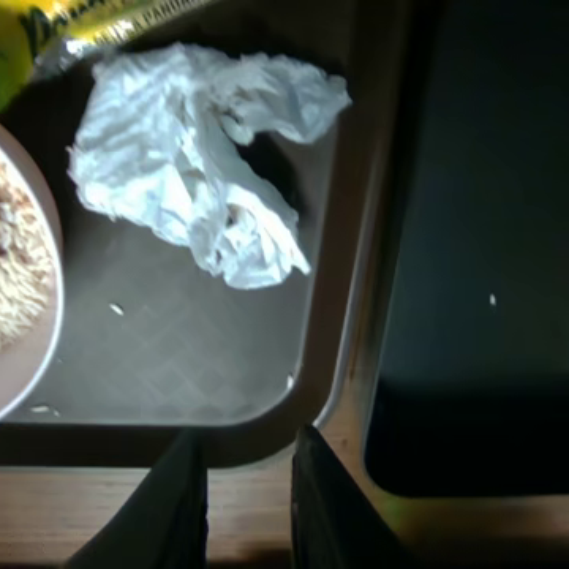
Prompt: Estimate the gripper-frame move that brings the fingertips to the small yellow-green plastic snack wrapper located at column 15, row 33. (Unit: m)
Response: left: 0.069 m, up: 0.076 m, forward: 0.098 m

